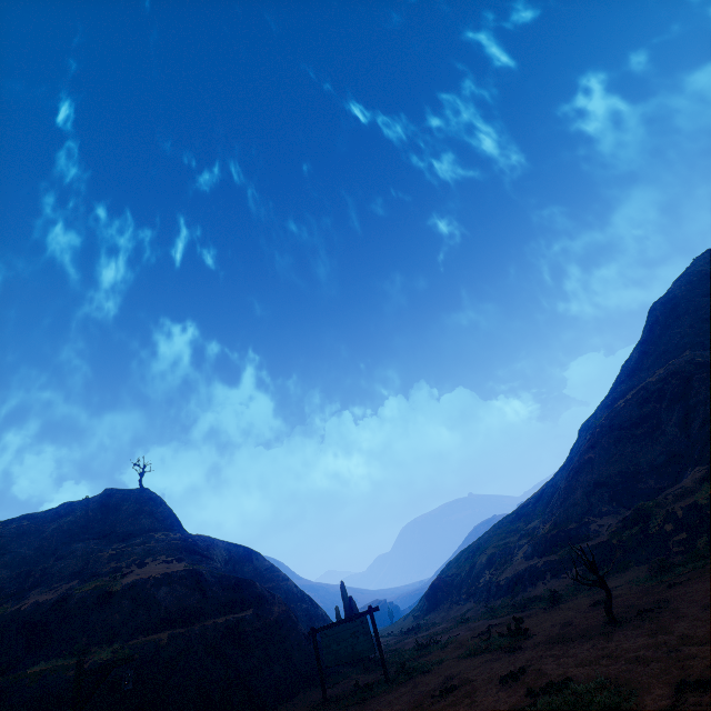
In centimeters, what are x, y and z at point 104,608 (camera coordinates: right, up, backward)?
(-1185, -1195, -1681)

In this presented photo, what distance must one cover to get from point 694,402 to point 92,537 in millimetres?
49003

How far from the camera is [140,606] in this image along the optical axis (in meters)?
17.1

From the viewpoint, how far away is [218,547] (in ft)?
110

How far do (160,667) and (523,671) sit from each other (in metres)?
13.0

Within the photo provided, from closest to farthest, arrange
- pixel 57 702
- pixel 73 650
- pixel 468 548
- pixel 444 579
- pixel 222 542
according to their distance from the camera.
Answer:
pixel 57 702 → pixel 73 650 → pixel 222 542 → pixel 444 579 → pixel 468 548

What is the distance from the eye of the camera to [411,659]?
52.2ft

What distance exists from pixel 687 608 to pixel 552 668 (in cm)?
379

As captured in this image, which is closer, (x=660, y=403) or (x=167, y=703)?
(x=167, y=703)

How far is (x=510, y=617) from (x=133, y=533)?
108ft

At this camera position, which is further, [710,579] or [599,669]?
[710,579]

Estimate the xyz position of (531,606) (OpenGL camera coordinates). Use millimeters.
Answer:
(9264, -13180, -18703)

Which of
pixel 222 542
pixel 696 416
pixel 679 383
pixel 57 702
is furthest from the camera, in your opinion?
pixel 222 542

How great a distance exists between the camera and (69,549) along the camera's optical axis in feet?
97.1

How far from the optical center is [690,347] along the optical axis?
3122cm

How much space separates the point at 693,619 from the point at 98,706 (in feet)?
56.0

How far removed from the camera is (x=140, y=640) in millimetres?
14547

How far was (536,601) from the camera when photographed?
19.3m

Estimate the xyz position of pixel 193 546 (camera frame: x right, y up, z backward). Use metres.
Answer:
(-13.48, -15.89, -29.64)

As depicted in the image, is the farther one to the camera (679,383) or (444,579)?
(444,579)

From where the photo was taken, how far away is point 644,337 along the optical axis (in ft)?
130

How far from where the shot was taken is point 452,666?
11461mm

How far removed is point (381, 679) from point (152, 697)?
7944 mm
